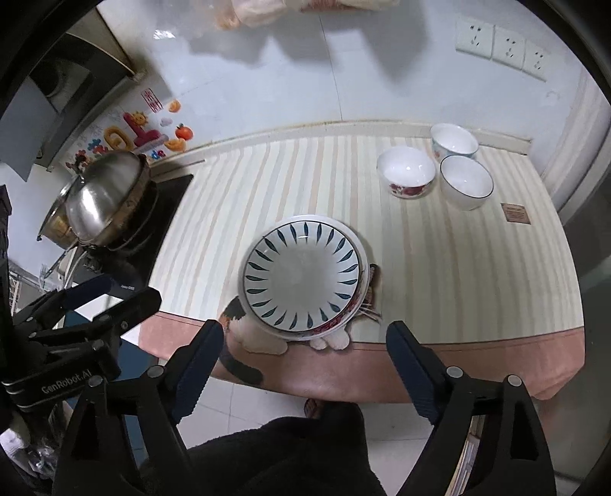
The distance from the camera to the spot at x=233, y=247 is 466mm.
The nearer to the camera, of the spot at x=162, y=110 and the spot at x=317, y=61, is the spot at x=317, y=61.
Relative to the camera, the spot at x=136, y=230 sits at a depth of 505mm.
